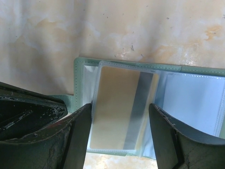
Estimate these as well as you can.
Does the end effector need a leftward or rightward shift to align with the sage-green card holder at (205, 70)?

right

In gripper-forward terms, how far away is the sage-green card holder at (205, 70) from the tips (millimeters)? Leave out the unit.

22

